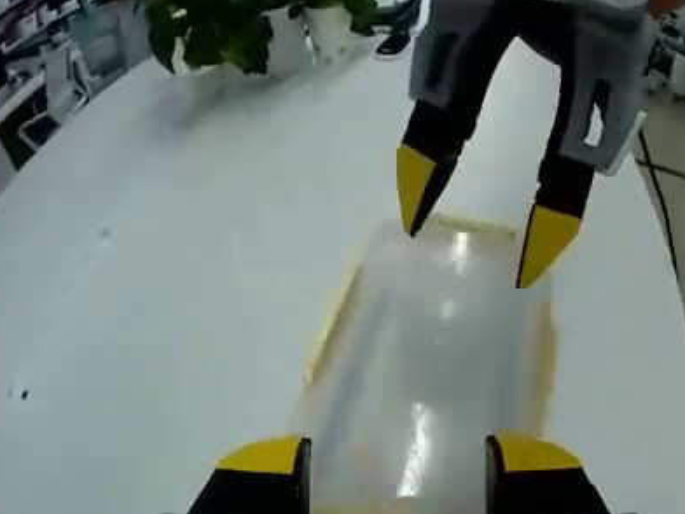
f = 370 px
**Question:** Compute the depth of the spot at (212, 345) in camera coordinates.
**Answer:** 10.7 in

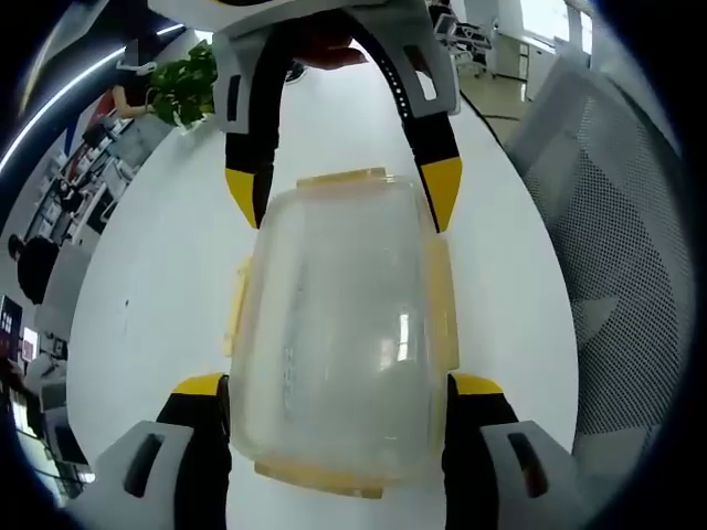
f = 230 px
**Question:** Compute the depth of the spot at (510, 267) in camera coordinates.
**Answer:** 6.4 in

